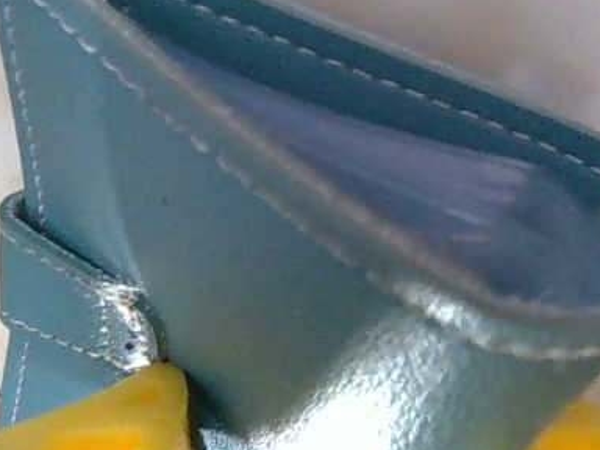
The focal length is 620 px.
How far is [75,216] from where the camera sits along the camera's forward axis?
0.085 meters

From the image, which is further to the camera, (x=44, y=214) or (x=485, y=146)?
(x=44, y=214)

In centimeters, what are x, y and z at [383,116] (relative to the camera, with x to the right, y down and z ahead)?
(0.9, -1.2, 6.6)

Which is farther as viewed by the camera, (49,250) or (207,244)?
(49,250)

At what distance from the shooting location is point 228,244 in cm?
6.5

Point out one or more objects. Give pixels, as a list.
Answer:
- teal stitched folder [311,247]

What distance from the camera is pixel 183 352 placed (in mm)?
85

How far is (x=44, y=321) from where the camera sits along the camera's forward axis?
10.0 centimetres

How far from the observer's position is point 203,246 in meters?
0.068

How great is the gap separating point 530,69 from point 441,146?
0.014 meters

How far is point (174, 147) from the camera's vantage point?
0.062 metres

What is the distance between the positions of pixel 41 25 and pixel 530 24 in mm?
53

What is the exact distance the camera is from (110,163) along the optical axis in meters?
0.071

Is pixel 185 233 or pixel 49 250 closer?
pixel 185 233

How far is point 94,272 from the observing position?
0.291ft

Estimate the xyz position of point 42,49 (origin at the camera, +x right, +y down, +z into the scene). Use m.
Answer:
(-0.028, -0.019, 0.067)

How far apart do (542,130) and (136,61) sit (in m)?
0.043

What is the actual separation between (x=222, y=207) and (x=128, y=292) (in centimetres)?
3.1
